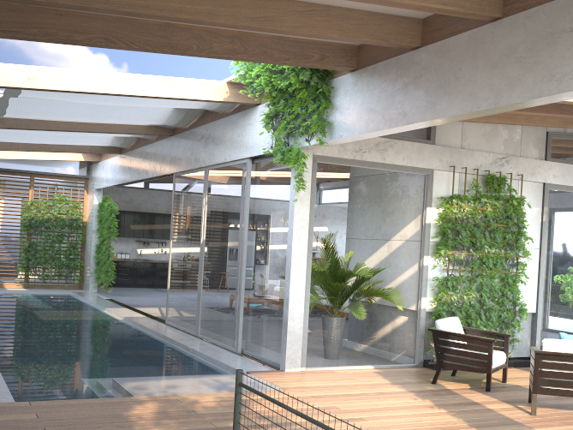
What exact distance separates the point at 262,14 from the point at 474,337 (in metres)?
4.37

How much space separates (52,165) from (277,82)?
543 inches

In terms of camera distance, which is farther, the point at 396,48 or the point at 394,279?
the point at 394,279

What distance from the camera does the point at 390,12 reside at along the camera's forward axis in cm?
679

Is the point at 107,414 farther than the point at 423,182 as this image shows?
No

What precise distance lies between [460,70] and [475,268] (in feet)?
14.1

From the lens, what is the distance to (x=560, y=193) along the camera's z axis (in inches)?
436

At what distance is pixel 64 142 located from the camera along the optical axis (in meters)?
16.7

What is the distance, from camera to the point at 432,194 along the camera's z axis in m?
10.1

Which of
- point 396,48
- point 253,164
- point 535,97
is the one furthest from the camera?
point 253,164

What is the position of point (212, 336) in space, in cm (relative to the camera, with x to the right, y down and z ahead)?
(-111, 184, 1158)

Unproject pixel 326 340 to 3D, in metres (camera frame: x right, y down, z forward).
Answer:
(0.50, 1.57, 9.44)

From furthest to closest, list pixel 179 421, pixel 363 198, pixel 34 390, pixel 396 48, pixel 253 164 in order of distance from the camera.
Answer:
pixel 253 164 > pixel 363 198 > pixel 34 390 > pixel 396 48 > pixel 179 421

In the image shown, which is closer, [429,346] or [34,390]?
[34,390]

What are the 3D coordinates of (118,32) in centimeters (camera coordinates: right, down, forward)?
(-149, -163, 704)

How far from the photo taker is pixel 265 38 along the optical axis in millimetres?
7623

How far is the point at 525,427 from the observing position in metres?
6.65

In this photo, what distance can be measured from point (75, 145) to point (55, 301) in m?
3.63

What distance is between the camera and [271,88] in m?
9.71

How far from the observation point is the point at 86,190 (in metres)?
21.6

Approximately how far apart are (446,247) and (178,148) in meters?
5.81

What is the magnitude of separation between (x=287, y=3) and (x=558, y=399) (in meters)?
5.08

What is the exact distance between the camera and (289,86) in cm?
925
